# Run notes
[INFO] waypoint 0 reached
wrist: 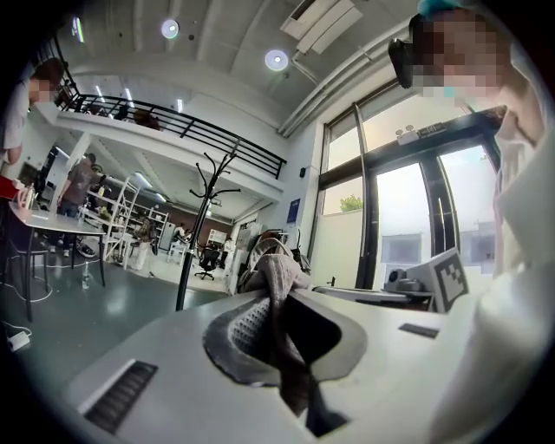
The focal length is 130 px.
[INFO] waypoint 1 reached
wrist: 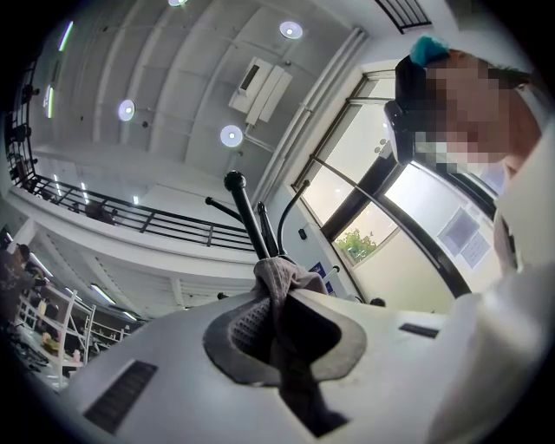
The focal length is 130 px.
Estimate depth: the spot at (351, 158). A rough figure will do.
2.1 m.
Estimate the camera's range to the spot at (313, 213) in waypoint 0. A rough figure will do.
2.3 m.
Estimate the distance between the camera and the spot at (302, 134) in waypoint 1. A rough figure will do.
2.9 m.
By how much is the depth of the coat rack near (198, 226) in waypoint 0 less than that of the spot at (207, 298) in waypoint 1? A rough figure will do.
1.9 m.
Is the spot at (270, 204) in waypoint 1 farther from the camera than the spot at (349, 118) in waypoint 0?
Yes.
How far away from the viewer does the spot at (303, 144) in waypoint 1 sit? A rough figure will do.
2.9 m.
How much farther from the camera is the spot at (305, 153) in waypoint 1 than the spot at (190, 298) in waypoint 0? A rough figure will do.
0.9 m.
